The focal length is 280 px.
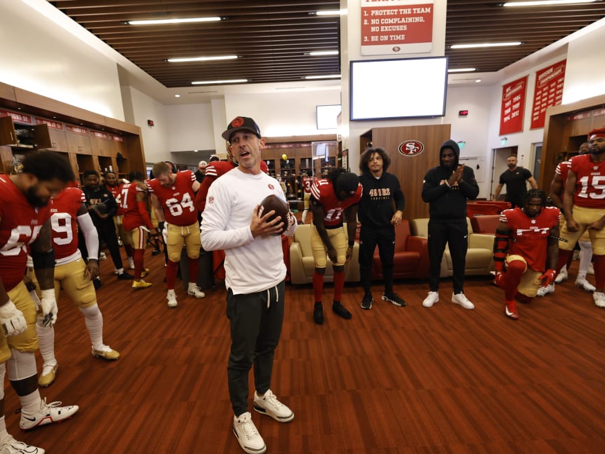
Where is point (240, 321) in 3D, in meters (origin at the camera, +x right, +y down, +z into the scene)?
(-0.32, 0.49, 1.43)

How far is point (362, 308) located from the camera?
3.27m

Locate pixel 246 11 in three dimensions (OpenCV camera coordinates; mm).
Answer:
(-1193, -4551, 5853)

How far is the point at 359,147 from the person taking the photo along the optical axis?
5098 mm

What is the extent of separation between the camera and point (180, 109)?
13281 millimetres

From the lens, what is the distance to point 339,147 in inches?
247

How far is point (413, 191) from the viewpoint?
4644mm

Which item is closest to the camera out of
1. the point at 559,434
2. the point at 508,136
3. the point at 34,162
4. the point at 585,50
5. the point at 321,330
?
the point at 34,162

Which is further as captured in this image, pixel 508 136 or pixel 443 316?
pixel 508 136

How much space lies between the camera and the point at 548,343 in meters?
2.53

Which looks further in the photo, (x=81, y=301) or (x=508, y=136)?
(x=508, y=136)

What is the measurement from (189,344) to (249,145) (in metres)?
2.10

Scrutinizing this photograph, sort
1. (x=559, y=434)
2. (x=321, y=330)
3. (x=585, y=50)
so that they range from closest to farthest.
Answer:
(x=559, y=434) → (x=321, y=330) → (x=585, y=50)

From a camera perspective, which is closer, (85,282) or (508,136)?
(85,282)

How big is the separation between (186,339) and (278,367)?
3.42 ft

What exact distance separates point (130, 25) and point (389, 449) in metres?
8.47

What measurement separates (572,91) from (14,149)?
14.1 metres

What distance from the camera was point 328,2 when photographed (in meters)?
5.77

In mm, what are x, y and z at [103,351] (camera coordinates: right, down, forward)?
(-1741, 1082, 2378)

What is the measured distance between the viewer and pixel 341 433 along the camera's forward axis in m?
1.69

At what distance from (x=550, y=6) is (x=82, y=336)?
1029 cm

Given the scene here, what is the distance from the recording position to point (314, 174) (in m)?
11.6

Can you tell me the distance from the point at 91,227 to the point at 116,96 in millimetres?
8420
